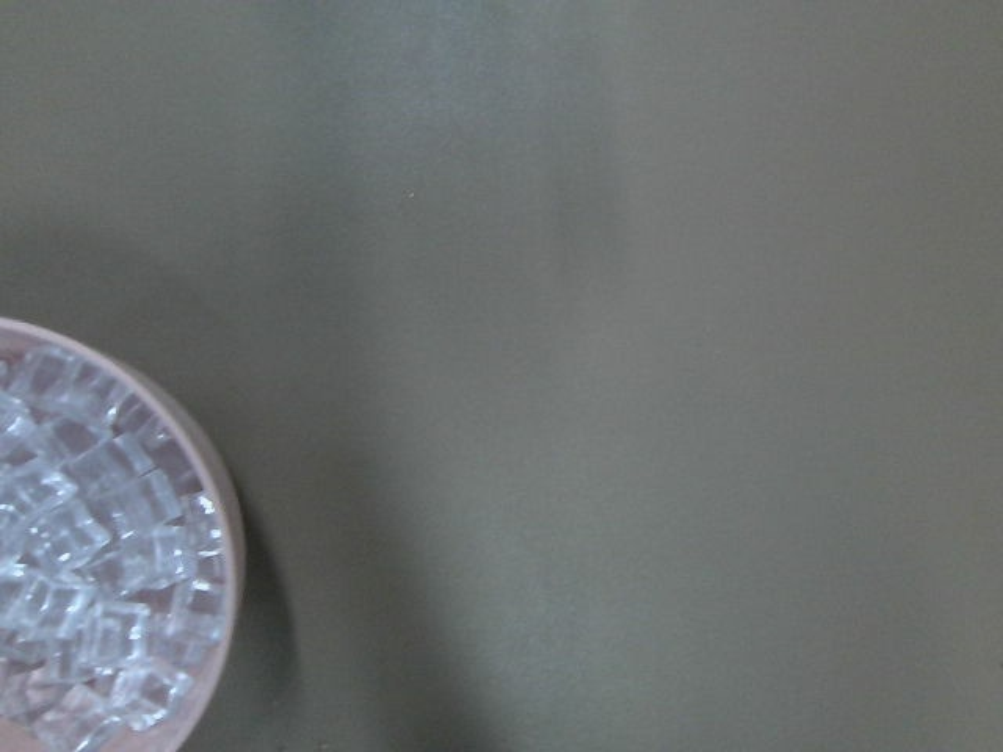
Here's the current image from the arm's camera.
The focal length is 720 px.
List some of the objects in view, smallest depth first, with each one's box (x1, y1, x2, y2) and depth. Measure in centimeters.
- pink round bowl: [0, 318, 244, 752]; 27.5 cm
- clear plastic cube: [8, 345, 83, 409]; 29.3 cm
- clear plastic cube: [55, 362, 130, 425]; 29.4 cm
- clear plastic cube: [0, 392, 36, 461]; 29.6 cm
- clear plastic cube: [28, 417, 113, 465]; 30.0 cm
- clear plastic cube: [28, 498, 111, 570]; 30.5 cm
- clear plastic cube: [110, 661, 193, 732]; 30.6 cm
- clear plastic cube: [66, 434, 154, 494]; 30.6 cm
- clear plastic cube: [19, 577, 97, 639]; 30.6 cm
- clear plastic cube: [182, 494, 223, 556]; 30.8 cm
- clear plastic cube: [88, 470, 182, 539]; 30.8 cm
- clear plastic cube: [83, 526, 196, 595]; 30.8 cm
- clear plastic cube: [80, 602, 150, 667]; 30.9 cm
- clear plastic cube: [0, 667, 69, 721]; 31.0 cm
- clear plastic cube: [166, 580, 226, 644]; 31.0 cm

